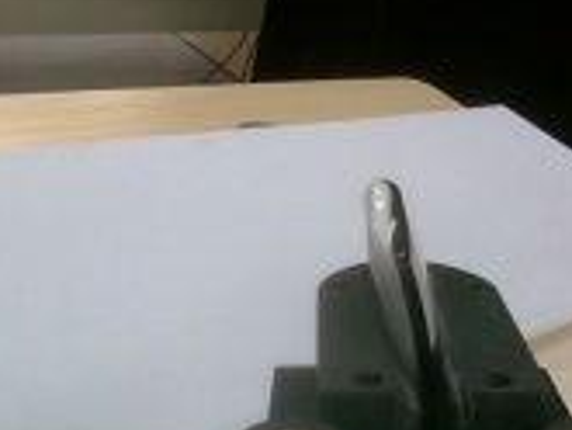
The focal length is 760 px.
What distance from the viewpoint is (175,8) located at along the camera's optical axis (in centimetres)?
169.8

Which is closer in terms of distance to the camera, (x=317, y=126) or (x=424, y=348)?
(x=424, y=348)

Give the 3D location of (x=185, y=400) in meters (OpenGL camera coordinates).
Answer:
(-0.038, -0.072, -0.288)

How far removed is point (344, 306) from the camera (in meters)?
0.100

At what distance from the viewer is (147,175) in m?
0.419

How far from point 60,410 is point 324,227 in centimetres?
19.4

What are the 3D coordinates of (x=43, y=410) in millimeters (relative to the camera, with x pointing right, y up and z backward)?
(-86, -70, -267)

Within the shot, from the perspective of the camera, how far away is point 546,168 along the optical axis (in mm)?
584

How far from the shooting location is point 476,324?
0.091 metres

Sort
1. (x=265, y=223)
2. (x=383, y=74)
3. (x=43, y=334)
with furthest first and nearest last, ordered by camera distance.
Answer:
(x=383, y=74) > (x=265, y=223) > (x=43, y=334)

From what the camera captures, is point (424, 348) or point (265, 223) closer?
point (424, 348)

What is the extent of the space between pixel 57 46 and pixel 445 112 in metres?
1.320

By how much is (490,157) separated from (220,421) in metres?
0.358

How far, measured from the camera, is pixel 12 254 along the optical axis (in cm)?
33.6

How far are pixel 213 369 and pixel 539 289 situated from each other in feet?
0.708

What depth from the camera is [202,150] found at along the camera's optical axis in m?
0.458

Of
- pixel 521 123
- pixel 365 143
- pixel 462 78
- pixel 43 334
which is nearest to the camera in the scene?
pixel 43 334

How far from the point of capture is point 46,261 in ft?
1.105

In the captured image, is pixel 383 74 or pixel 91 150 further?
pixel 383 74

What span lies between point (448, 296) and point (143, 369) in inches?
8.48

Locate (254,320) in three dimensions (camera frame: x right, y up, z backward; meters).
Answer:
(-0.014, -0.048, -0.339)

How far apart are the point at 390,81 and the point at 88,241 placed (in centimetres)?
42.1

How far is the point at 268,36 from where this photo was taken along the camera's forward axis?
143.8cm
